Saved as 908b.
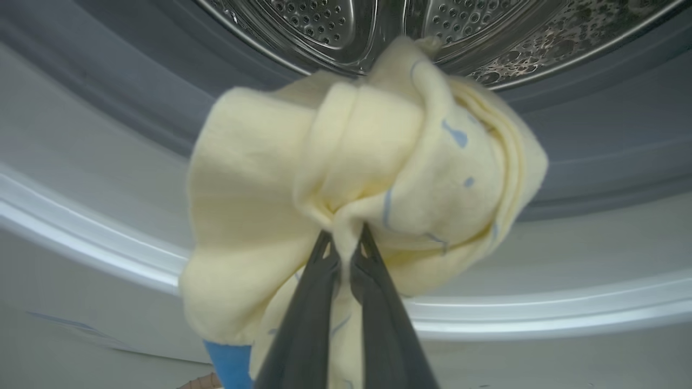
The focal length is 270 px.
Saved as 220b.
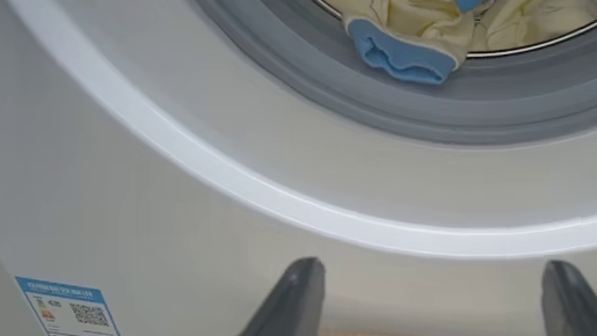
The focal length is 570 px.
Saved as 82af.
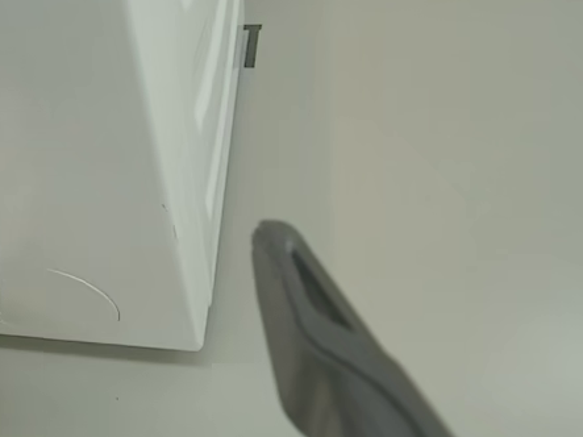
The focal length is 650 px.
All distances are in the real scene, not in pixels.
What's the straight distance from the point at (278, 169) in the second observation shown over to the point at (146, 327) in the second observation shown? approximately 196mm
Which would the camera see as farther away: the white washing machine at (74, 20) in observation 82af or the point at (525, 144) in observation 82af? the point at (525, 144) in observation 82af
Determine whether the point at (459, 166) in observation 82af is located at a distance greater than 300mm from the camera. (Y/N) Y
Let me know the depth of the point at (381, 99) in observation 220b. approximately 318mm
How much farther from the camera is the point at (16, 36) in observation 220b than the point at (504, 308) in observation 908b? 167mm
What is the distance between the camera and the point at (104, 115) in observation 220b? approximately 336mm
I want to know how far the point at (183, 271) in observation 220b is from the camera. approximately 417mm
